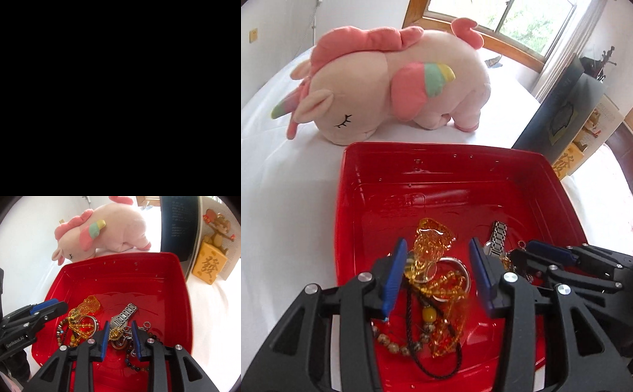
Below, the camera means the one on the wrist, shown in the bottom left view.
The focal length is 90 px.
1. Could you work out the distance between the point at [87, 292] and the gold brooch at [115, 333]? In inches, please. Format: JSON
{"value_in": 5.0}
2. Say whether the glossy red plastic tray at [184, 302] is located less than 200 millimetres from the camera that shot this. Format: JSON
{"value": true}
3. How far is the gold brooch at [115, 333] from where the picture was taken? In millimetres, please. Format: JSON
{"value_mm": 139}
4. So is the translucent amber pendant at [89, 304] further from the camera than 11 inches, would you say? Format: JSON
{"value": false}
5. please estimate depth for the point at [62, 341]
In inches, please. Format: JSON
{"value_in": 6.3}
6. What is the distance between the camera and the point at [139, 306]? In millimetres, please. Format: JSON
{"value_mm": 167}
